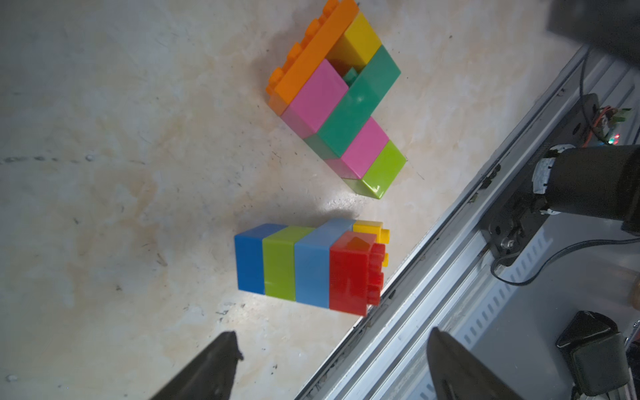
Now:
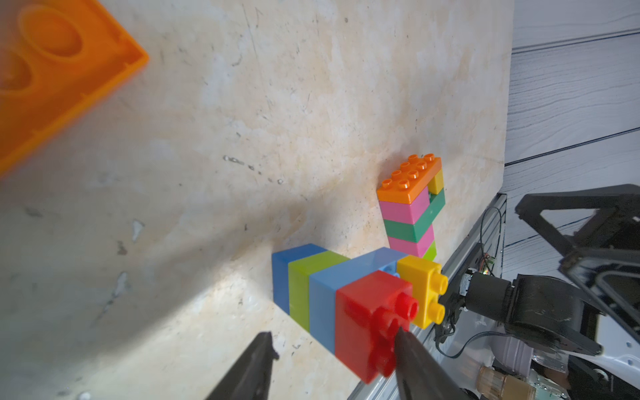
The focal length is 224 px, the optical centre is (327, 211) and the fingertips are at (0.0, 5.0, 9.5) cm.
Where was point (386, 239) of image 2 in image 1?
[324, 164]
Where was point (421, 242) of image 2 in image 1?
[351, 154]
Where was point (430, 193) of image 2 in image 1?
[344, 67]
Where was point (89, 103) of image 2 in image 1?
out of view
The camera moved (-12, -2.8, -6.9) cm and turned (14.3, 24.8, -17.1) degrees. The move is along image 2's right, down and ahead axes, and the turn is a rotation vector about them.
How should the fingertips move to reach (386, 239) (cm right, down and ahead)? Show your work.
In image 1: (324, 164)
Lens distortion: small
With the camera's turn undone = (324, 164) rotated by (-14.3, -24.8, 17.1) degrees = (229, 205)
Parallax in x = 229 - 386 = -157 px
Pixels from centre = 229 - 327 = -98 px
Depth = (focal length × move right - pixels from centre × move ahead) / parallax = (224 × (-12) - (-98) × (-6.9)) / (-157) = (-2688 - 676.2) / (-157) = -3364.2 / (-157) = 21.4 cm
Right of the camera ≈ 5.7 cm
Down from the camera ≈ 2.5 cm
Offset = (right, down, depth) - fingertips = (5.7, 2.5, 21.4) - (0.0, 5.0, 9.5) = (5.7, -2.5, 11.9) cm
If I closed now, would that point be between the fingertips? no
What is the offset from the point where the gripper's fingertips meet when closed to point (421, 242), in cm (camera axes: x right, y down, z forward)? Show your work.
In image 1: (351, 154)
Lens distortion: small
With the camera's turn undone = (351, 154) rotated by (-14.3, -24.8, 17.1) degrees = (261, 205)
Parallax in x = 261 - 421 = -160 px
Pixels from centre = 261 - 327 = -66 px
Depth = (focal length × move right - pixels from centre × move ahead) / parallax = (224 × (-12) - (-66) × (-6.9)) / (-160) = (-2688 - 455.4) / (-160) = -3143.4 / (-160) = 19.6 cm
Right of the camera ≈ 8.2 cm
Down from the camera ≈ 2.5 cm
Offset = (right, down, depth) - fingertips = (8.2, 2.5, 19.6) - (0.0, 5.0, 9.5) = (8.2, -2.5, 10.1) cm
If I closed now, would that point be between the fingertips? no
